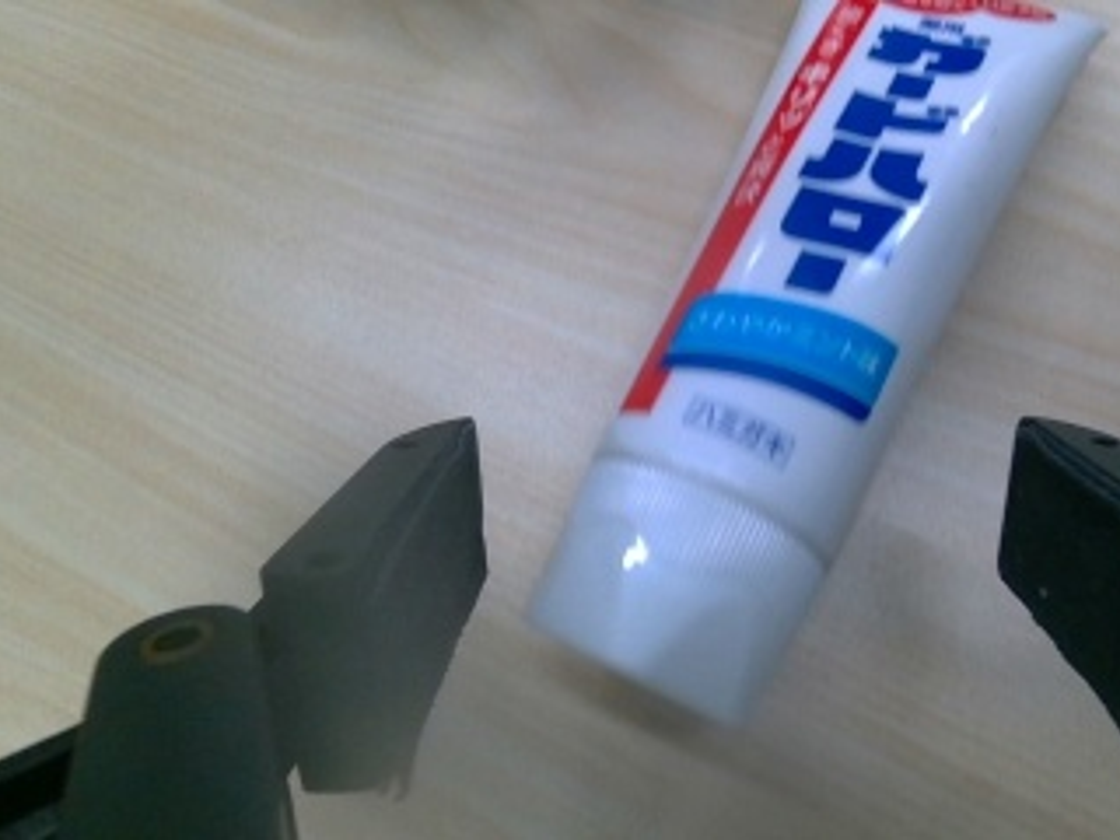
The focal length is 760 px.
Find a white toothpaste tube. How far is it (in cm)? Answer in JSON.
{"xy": [918, 82], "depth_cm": 13.7}
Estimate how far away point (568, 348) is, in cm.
15.1
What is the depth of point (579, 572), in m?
0.10
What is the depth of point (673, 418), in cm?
10.2
